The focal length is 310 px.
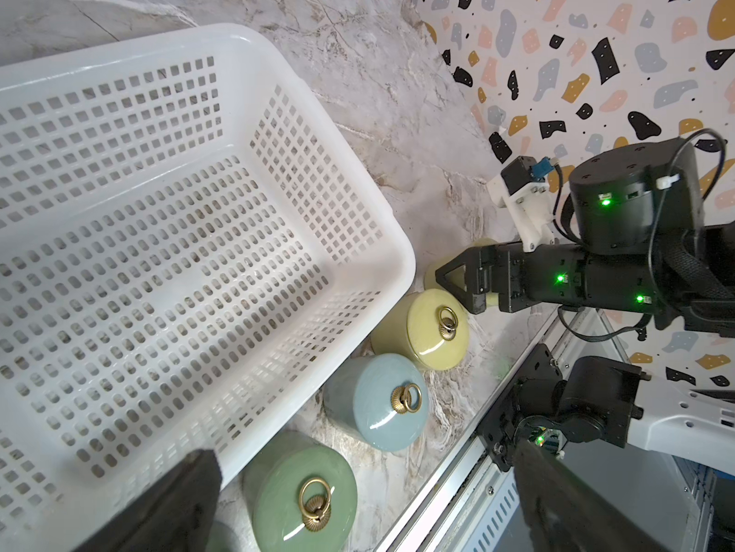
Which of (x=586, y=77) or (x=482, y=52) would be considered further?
(x=482, y=52)

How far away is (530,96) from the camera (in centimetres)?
55.9

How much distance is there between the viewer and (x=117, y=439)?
245 millimetres

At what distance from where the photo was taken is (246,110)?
301 millimetres

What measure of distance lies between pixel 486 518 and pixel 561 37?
665mm

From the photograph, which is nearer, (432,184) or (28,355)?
(28,355)

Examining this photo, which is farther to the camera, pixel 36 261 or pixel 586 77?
pixel 586 77

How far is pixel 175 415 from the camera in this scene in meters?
0.265

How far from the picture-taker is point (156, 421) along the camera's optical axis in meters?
0.259

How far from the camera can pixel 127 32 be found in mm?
323

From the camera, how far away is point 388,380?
0.887ft

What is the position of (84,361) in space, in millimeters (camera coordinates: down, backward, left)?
(64, -247, 228)

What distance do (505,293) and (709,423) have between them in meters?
0.217

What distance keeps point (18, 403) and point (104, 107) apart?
0.211 meters

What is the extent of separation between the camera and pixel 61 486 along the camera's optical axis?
223 mm

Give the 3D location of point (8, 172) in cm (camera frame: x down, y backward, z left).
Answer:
(-6.5, -20.7, 23.9)

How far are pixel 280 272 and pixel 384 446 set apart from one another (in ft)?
0.630
